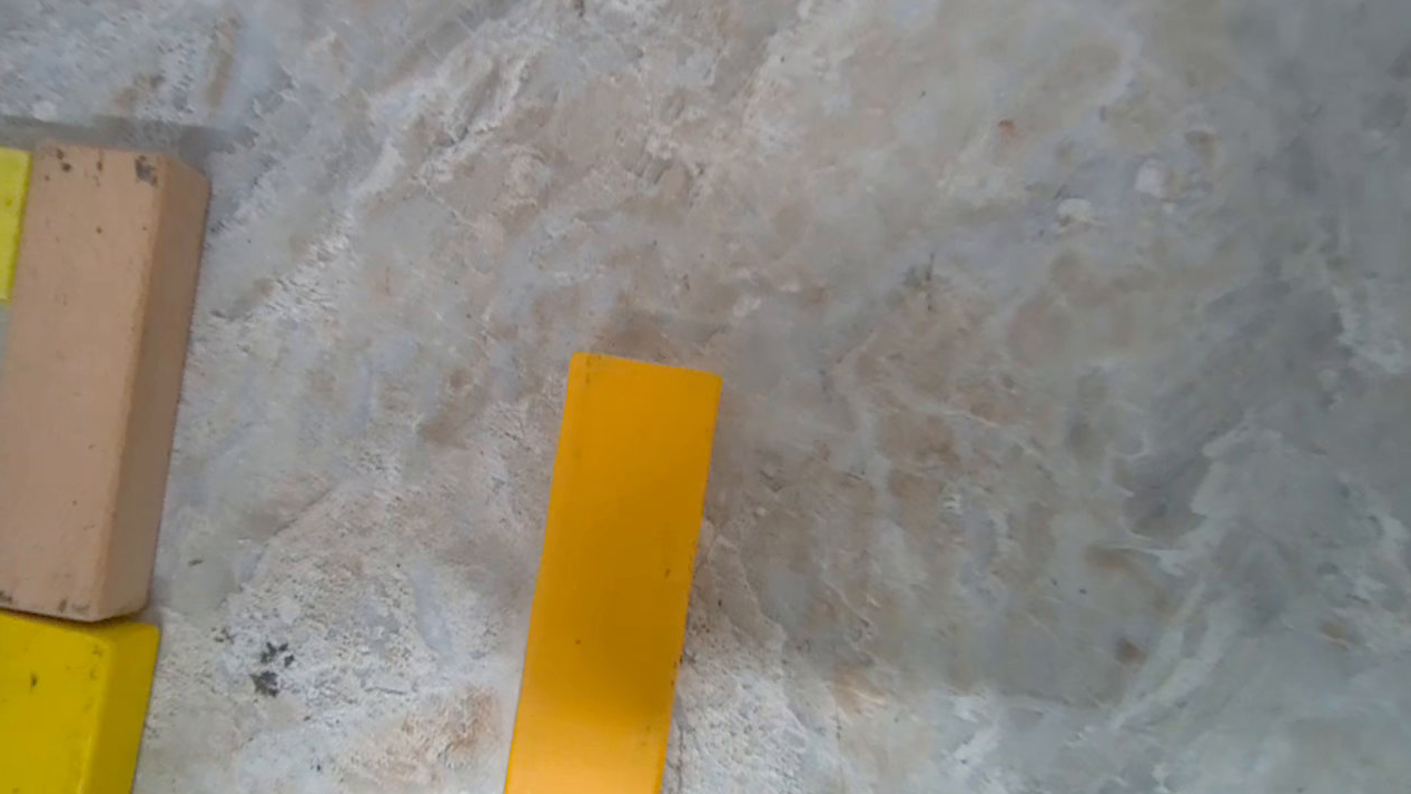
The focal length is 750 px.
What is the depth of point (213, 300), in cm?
16.9
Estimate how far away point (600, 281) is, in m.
0.163
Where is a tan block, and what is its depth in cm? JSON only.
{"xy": [105, 284], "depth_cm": 15.5}
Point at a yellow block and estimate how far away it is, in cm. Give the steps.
Pixel: (639, 414)
Opposite edges: (533, 604), (684, 627)
Apparent size = √((684 - 533)² + (627 - 604)²) = 153 px
Real size ≈ 2.9 cm
Distance from the camera = focal length · real size / apparent size = 750 · 2.9 / 153 = 14.2 cm
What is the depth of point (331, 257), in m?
0.168
